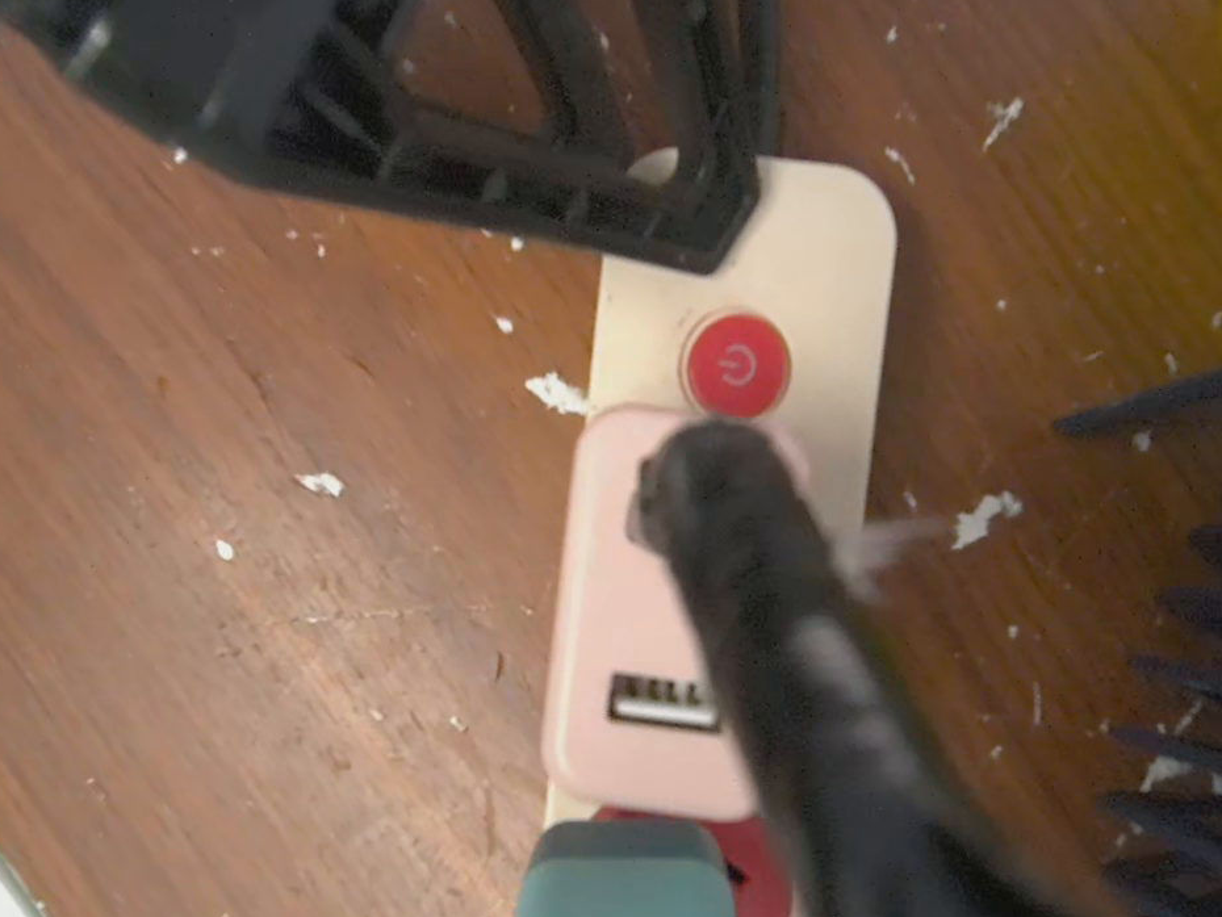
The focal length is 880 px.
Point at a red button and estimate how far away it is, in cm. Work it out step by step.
Location: (736, 364)
Edges: (682, 365), (791, 365)
Span in pixels = 791 - 682 = 109 px
Physical span ≈ 1.9 cm
Depth = focal length × physical span / span in pixels = 880 × 1.9 / 109 = 15.3 cm
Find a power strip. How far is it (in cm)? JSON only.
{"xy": [845, 251], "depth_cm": 15.3}
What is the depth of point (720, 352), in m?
0.16
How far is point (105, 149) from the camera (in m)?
0.17
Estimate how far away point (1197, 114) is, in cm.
15.6
